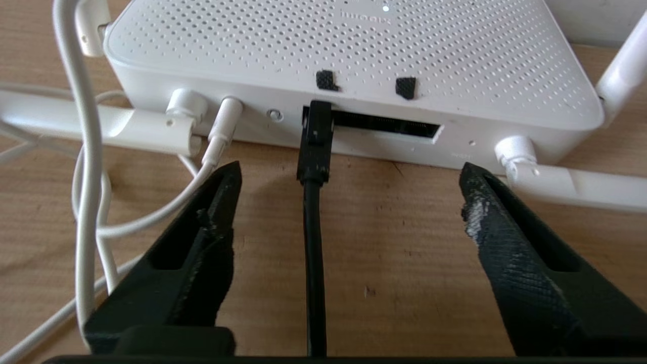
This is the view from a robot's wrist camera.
Comparing how far point (34, 209) and point (619, 151) are from the camera, the farther is point (619, 151).
The z-distance from the camera to point (573, 301) is 6.4 cm.
For point (623, 99) versus point (249, 304), closer to the camera is point (249, 304).
Between point (623, 99) and point (34, 209), the distance is 25.3 cm.
Seen from the camera, point (371, 326) lies at a depth of 11.4 cm.
